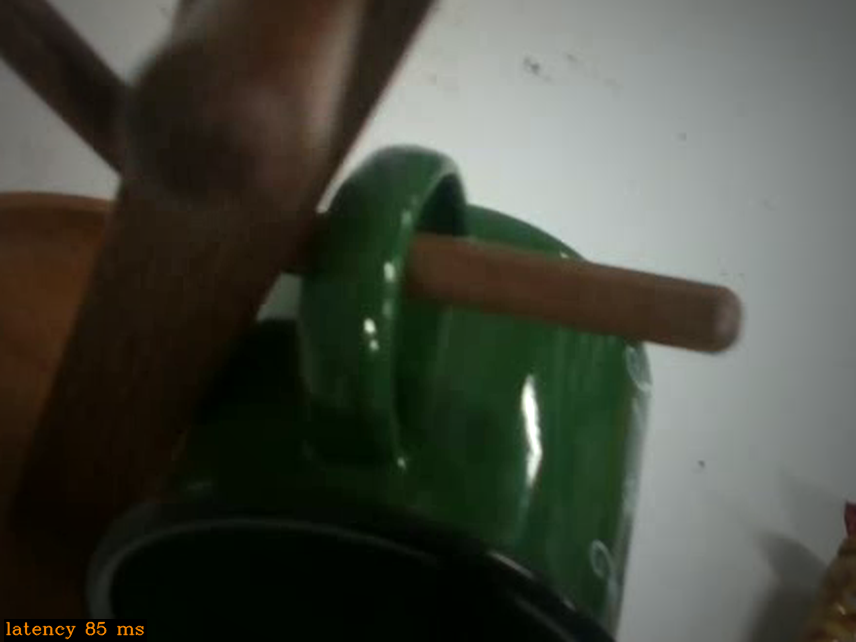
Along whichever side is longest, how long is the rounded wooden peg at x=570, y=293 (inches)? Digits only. 1.8
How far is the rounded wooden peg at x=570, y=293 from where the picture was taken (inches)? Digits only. 6.2
